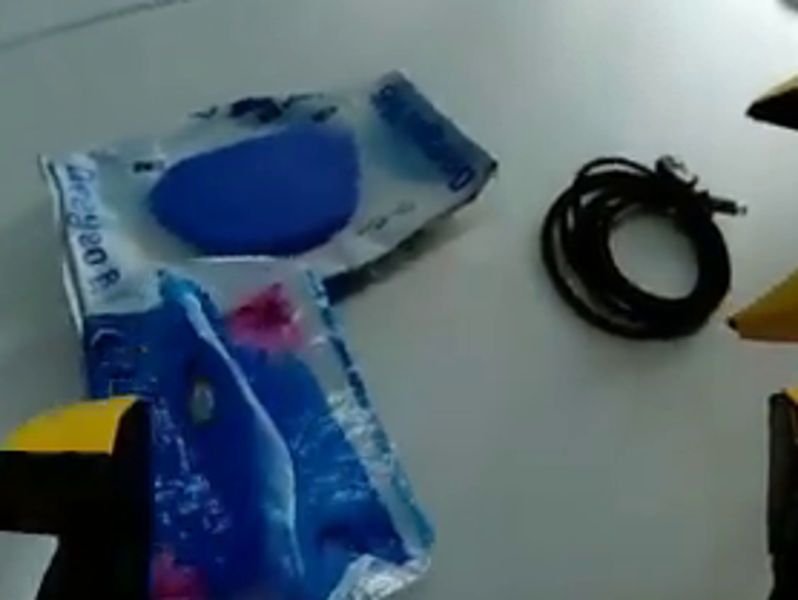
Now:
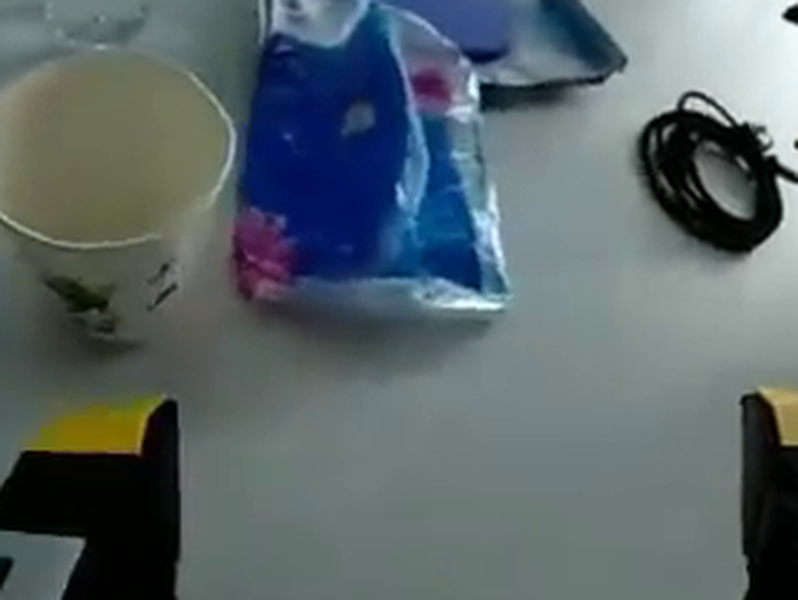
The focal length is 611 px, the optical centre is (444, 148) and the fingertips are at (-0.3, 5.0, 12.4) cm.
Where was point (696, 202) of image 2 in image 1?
[623, 299]
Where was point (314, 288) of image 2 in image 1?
out of view
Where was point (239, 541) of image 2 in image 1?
out of view
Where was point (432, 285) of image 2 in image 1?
[343, 585]
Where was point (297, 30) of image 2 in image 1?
[111, 296]
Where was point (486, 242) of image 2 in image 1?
[392, 491]
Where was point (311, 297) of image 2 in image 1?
out of view
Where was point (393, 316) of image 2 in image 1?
out of view
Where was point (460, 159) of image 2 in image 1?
[334, 402]
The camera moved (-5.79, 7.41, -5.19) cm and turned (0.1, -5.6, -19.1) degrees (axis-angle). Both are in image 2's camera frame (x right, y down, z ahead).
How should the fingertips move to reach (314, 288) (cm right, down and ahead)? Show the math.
Same point in image 1: out of view, so can't triangulate
Depth ≈ 20.4 cm
Right of the camera ≈ -4.5 cm
Down from the camera ≈ 4.8 cm
From the fingertips = (right, down, depth) - fingertips = (-4.5, 4.8, 20.4) - (-0.3, 5.0, 12.4) = (-4.2, -0.2, 8.0) cm
If I closed now, would that point be between the fingertips? no
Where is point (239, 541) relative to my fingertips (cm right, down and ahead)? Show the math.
Same point in image 1: out of view, so can't triangulate
Depth ≈ 15.4 cm
Right of the camera ≈ -6.4 cm
Down from the camera ≈ 12.3 cm
From the fingertips = (right, down, depth) - fingertips = (-6.4, 12.3, 15.4) - (-0.3, 5.0, 12.4) = (-6.1, 7.3, 3.0) cm
If I closed now, would that point be between the fingertips? no
